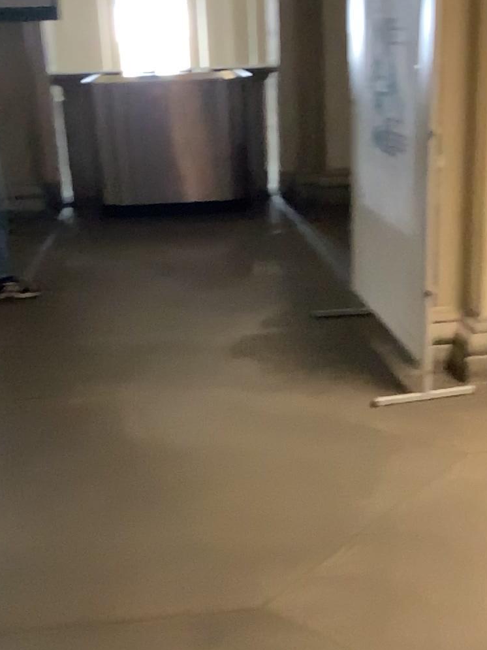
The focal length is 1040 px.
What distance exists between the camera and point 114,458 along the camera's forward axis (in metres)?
3.69

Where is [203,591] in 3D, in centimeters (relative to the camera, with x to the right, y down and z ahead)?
(-11, 73, 282)

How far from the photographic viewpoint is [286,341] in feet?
15.9

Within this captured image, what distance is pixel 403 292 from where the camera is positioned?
180 inches

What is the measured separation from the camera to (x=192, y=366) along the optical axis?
4.59 m

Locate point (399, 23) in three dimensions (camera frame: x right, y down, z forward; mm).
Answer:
(644, -1246, 4357)

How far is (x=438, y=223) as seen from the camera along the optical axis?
4.31 metres

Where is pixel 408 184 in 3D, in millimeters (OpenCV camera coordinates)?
(704, -595, 4444)

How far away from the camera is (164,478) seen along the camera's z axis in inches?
139

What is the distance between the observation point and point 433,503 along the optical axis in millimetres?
3262

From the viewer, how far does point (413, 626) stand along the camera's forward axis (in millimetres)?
2611

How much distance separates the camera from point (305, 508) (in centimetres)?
327
